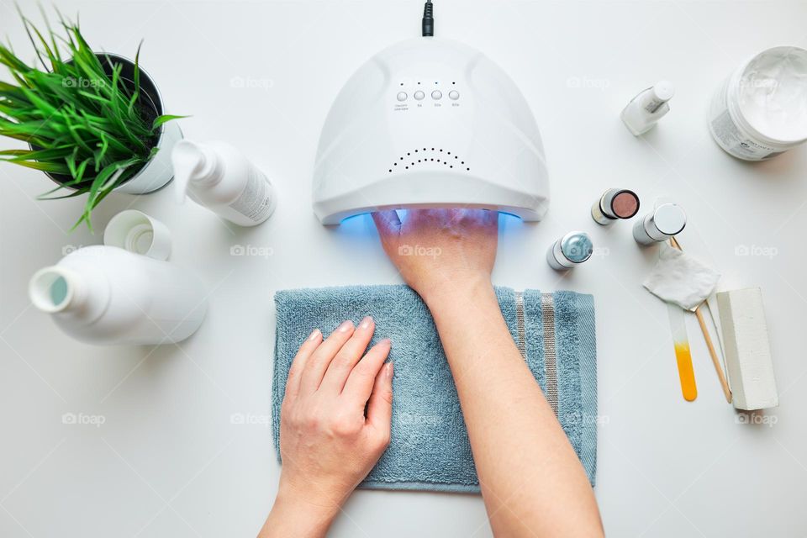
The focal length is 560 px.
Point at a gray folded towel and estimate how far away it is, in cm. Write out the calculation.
Pixel: (431, 379)
Endpoints: (275, 359), (595, 387)
Size in the image = sqrt((595 - 275)^2 + (387 - 359)^2) = 321 px
Physical size ≈ 27.5 cm
Distance = focal length * physical size / size in the image = 560 * 27.5 / 321 = 48.0 cm
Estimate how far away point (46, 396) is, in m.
0.492
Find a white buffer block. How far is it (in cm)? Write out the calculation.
Pixel: (747, 350)
Endpoints: (737, 290), (757, 408)
Size in the image = sqrt((757 - 737)^2 + (408 - 290)^2) = 120 px
Physical size ≈ 10.1 cm
Distance = focal length * physical size / size in the image = 560 * 10.1 / 120 = 47.1 cm
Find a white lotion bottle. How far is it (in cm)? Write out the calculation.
Pixel: (119, 298)
Endpoints: (29, 286), (205, 308)
Size in the image = sqrt((205 - 29)^2 + (308 - 286)^2) = 177 px
Physical size ≈ 12.2 cm
Distance = focal length * physical size / size in the image = 560 * 12.2 / 177 = 38.6 cm
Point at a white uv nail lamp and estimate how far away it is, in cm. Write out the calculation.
Pixel: (429, 138)
Endpoints: (320, 139), (539, 134)
Size in the image = sqrt((539 - 320)^2 + (139 - 134)^2) = 219 px
Physical size ≈ 17.1 cm
Distance = focal length * physical size / size in the image = 560 * 17.1 / 219 = 43.7 cm
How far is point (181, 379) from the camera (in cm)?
48.8
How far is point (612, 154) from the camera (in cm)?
51.0
